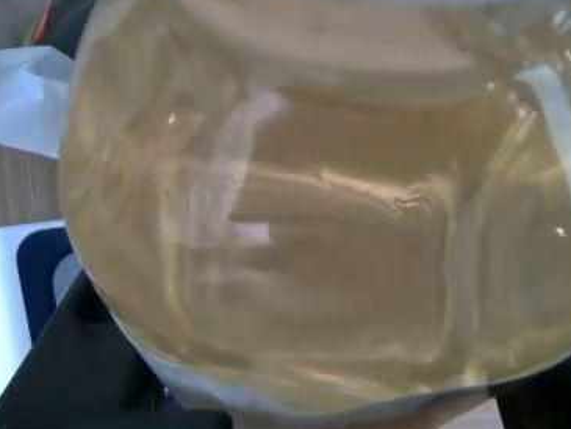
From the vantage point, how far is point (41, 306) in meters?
0.187

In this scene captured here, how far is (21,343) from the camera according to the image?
178 mm

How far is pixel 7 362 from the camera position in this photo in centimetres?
17.3

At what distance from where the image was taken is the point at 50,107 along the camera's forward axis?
19.3 centimetres
